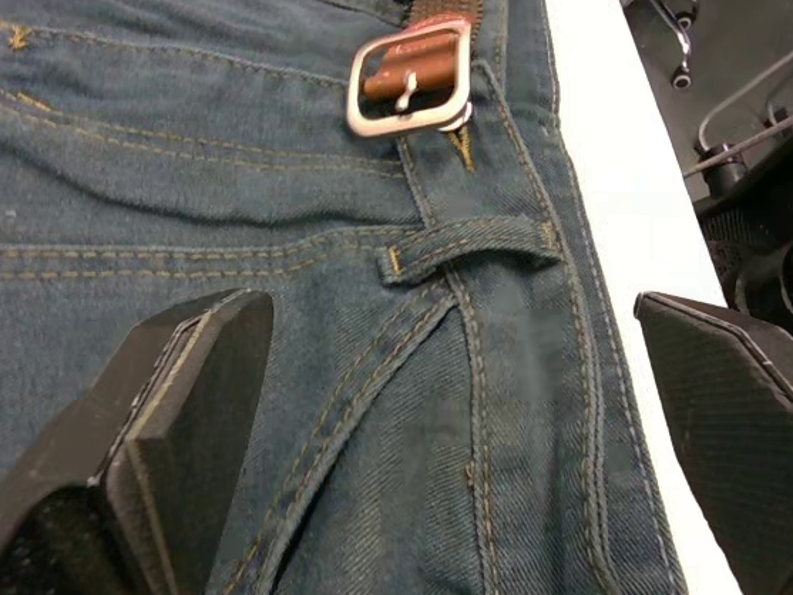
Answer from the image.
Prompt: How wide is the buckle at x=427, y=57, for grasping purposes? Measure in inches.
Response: around 1.6in

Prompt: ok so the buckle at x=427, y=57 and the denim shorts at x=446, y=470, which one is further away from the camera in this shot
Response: the buckle

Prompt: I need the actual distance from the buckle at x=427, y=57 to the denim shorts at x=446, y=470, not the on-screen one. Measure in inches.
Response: around 5.2in

